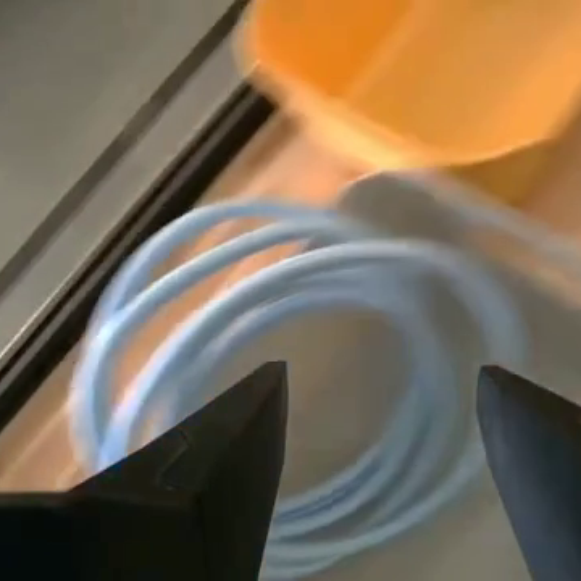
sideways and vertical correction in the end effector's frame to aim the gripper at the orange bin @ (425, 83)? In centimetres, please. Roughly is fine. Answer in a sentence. It's 4 cm to the right and 7 cm up in the gripper's frame.
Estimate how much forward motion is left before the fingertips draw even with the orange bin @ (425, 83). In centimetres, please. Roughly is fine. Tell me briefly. 22 cm more.
